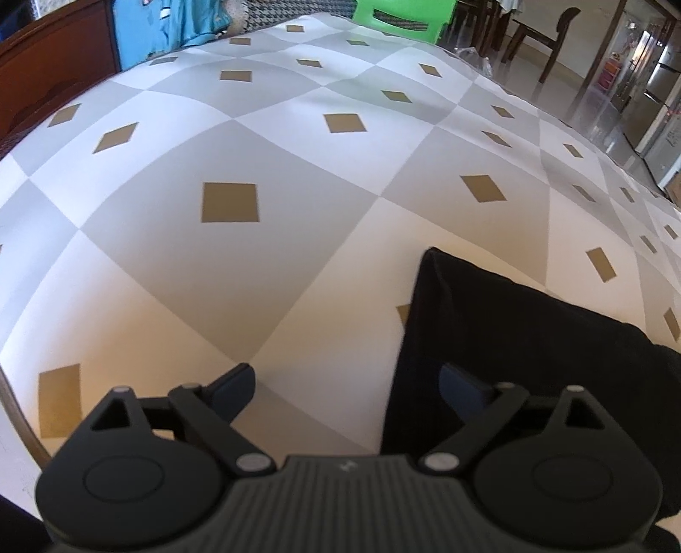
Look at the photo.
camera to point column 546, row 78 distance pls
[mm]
2025 millimetres, roughly.
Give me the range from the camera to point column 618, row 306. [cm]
Close to 25.0 centimetres.
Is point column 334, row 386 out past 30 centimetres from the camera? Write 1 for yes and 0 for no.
0
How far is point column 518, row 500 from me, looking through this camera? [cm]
4.2 centimetres, roughly.
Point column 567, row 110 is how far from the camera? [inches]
That's 67.5 inches.
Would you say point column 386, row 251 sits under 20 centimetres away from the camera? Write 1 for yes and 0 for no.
0
